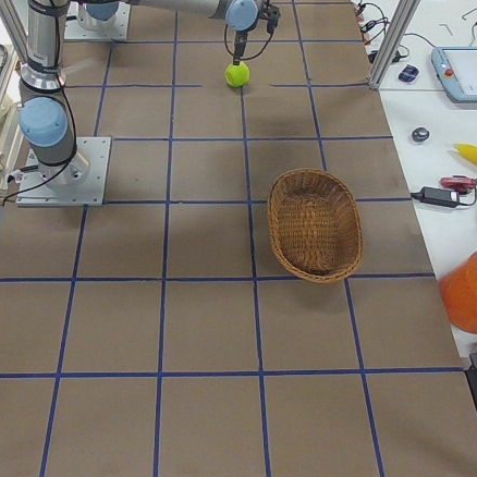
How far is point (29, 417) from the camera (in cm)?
90.4
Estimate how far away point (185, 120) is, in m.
1.34
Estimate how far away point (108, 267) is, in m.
1.08
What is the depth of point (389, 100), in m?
1.49
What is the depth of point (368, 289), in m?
1.05
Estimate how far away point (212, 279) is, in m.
1.06
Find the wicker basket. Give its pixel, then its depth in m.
(321, 242), 1.096 m
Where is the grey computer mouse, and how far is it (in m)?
(420, 133), 1.392 m
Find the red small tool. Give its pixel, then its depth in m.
(454, 183), 1.279 m
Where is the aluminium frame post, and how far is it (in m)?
(375, 81), 1.375 m
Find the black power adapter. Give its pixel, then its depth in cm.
(444, 197), 125.4 cm
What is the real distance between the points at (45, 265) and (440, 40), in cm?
174.3
